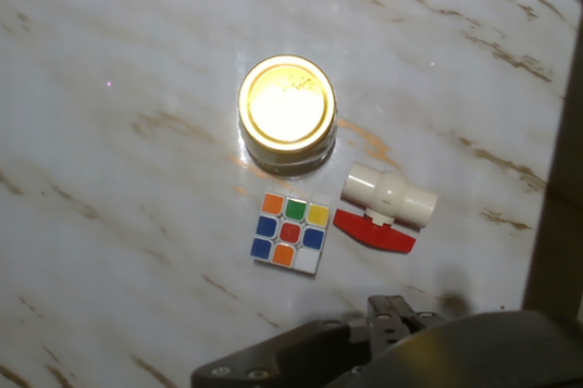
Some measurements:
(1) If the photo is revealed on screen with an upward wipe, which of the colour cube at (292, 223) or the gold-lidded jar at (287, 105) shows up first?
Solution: the colour cube
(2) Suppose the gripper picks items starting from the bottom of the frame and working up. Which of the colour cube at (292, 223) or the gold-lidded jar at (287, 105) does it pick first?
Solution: the colour cube
